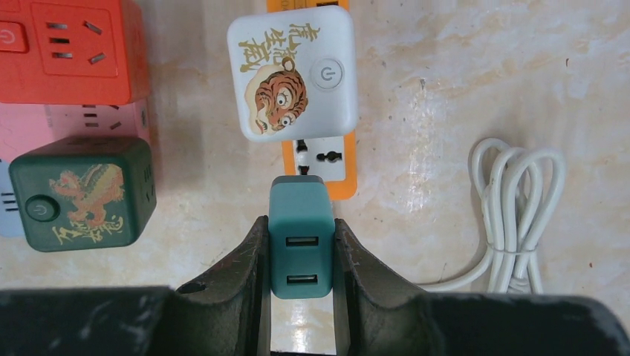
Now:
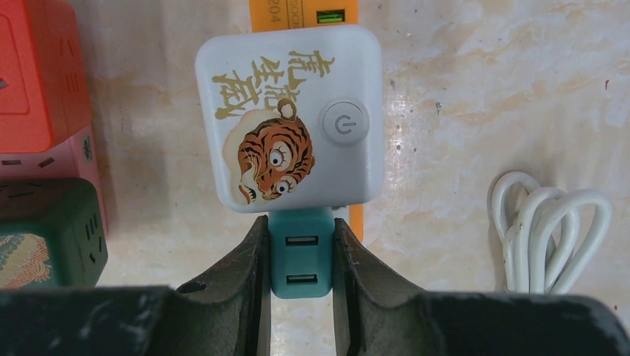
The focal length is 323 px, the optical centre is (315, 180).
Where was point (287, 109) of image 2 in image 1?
[288, 64]
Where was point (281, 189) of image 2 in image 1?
[285, 122]
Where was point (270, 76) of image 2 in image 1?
[276, 41]
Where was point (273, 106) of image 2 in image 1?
[278, 62]
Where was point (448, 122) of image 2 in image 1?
[431, 95]
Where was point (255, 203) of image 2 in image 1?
[267, 133]
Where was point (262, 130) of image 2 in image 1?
[271, 80]
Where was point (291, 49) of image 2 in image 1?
[291, 22]
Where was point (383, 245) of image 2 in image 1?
[379, 203]
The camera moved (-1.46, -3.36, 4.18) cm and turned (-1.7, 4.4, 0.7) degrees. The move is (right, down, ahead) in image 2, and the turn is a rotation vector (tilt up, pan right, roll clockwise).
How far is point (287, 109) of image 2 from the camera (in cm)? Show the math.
In image 1: (288, 64)
Lens distortion: small
With the camera's turn undone = (288, 64) rotated by (1.7, -4.4, -0.7) degrees = (261, 52)
Shift in y = 52 - 109 = -57 px
Pixels from centre = 52 - 180 = -128 px
Depth = (focal length * move down - pixels from centre * move ahead) / shift = (323 * (-3.36) - (-128) * 4.18) / (-57) = (-1085.28 - (-535.04)) / (-57) = -550.24 / (-57) = 9.7 cm
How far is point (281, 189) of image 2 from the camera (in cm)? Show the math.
In image 1: (285, 122)
Lens distortion: small
With the camera's turn undone = (285, 122) rotated by (1.7, -4.4, -0.7) degrees = (259, 112)
Shift in y = 112 - 189 = -77 px
Pixels from centre = 112 - 180 = -68 px
Depth = (focal length * move down - pixels from centre * move ahead) / shift = (323 * (-3.36) - (-68) * 4.18) / (-77) = (-1085.28 - (-284.24)) / (-77) = -801.04 / (-77) = 10.4 cm
